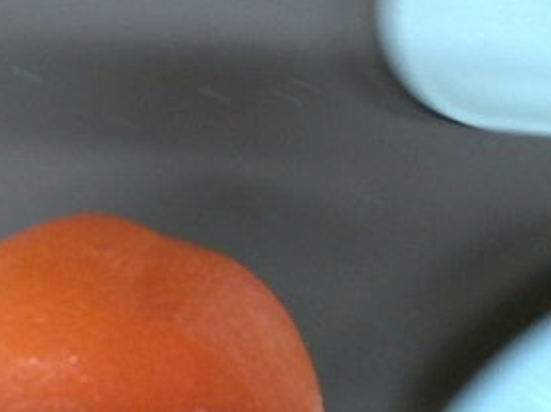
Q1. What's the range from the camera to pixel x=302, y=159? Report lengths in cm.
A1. 23.0 cm

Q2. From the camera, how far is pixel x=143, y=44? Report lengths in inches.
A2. 8.3 in

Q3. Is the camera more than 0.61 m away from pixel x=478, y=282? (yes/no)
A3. No

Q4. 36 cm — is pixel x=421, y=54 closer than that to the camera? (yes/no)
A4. Yes

